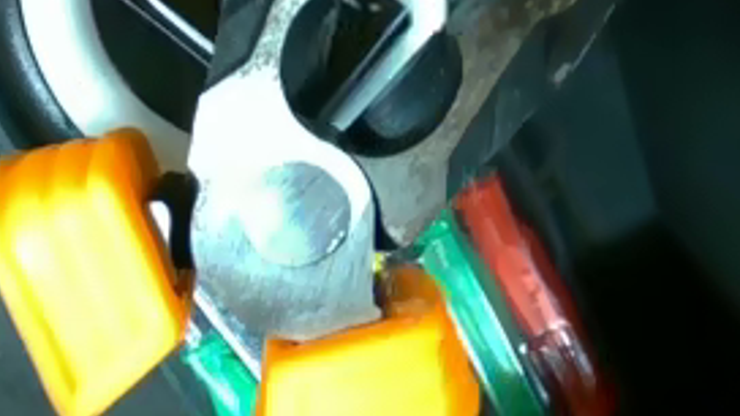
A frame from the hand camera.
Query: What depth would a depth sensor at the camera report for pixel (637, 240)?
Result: Approximately 6.9 inches.
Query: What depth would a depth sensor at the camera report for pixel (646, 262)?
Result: Approximately 6.9 inches.
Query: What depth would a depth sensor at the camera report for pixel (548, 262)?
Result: Approximately 6.5 inches.
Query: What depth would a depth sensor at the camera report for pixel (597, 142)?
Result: Approximately 6.7 inches.
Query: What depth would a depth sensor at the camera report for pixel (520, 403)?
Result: Approximately 6.2 inches.
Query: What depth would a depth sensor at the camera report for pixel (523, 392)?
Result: Approximately 6.2 inches.
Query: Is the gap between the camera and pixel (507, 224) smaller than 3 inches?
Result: no
